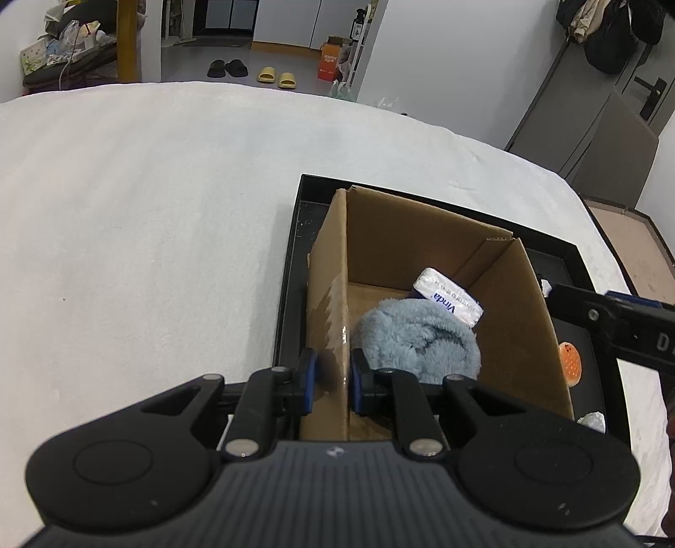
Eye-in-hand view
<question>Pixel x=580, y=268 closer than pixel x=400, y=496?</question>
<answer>No.</answer>
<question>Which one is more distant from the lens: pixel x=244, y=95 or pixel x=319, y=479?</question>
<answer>Pixel x=244, y=95.</answer>
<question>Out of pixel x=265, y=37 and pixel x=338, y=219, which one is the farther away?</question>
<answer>Pixel x=265, y=37.</answer>
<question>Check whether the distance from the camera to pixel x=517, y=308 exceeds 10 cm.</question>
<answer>Yes.</answer>
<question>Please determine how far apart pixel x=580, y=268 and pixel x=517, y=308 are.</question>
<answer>About 26.3 cm.</answer>
